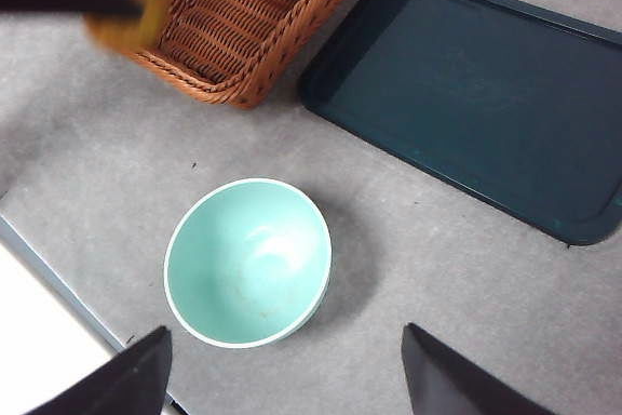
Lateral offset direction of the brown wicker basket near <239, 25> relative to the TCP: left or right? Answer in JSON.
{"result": "left"}
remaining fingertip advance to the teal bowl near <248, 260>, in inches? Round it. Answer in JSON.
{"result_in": 10}
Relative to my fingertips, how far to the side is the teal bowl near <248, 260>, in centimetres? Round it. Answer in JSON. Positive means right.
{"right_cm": -3}
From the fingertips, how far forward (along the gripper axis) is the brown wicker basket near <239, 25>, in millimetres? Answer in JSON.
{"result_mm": 405}
